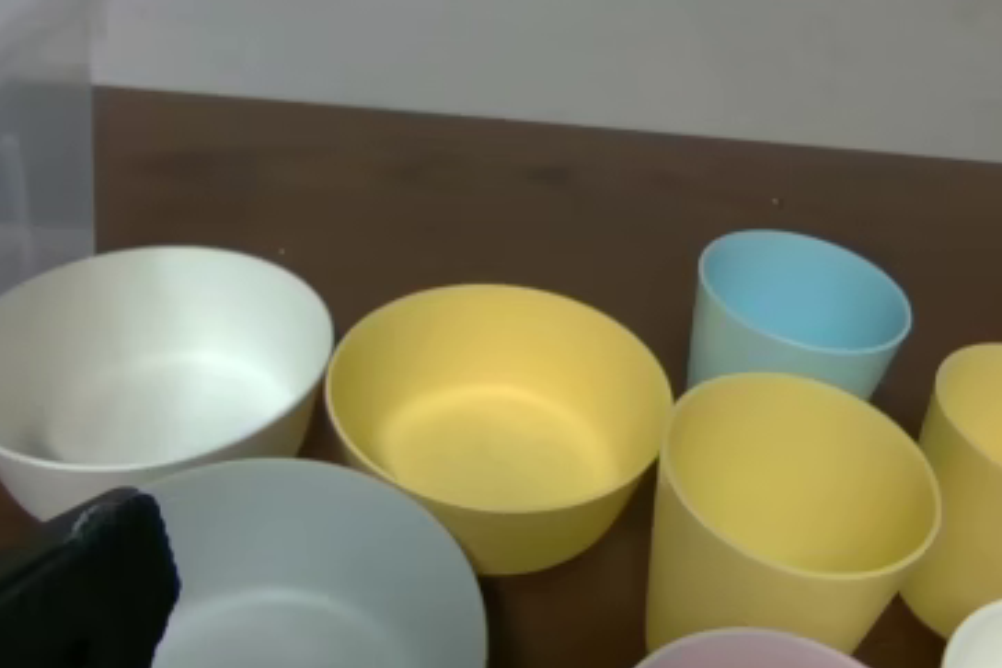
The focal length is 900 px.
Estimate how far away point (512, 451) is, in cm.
34.6
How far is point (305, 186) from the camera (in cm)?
50.0
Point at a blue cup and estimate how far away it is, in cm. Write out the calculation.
Location: (804, 310)
Opposite edges: (697, 307), (909, 318)
Apparent size = sqrt((909 - 697)^2 + (318 - 307)^2) = 212 px
Actual size: about 7.6 cm
Depth = focal length * actual size / apparent size = 900 * 7.6 / 212 = 32.3 cm
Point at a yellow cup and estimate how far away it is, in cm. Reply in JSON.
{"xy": [799, 512], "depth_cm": 28.3}
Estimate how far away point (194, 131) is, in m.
0.536
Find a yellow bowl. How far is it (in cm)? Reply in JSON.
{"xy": [498, 393], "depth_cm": 36.7}
